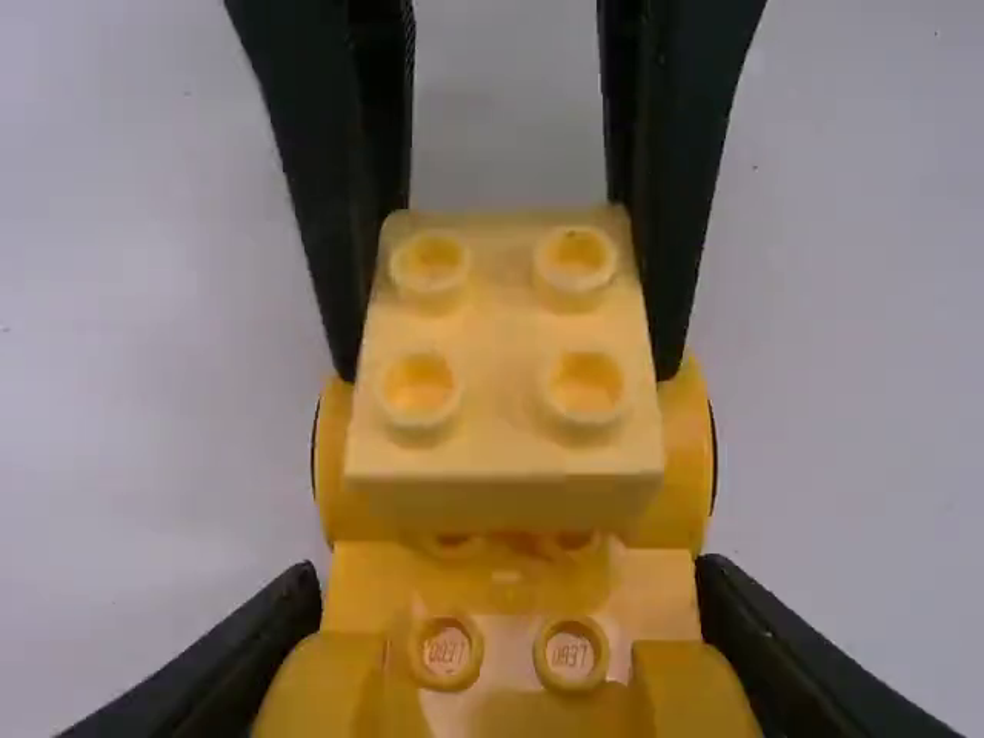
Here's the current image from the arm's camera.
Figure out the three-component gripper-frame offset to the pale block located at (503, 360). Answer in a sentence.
In gripper coordinates, the offset from the fingertips to the pale block located at (503, 360) is 0.1 cm left, 4.5 cm up and 0.9 cm back.
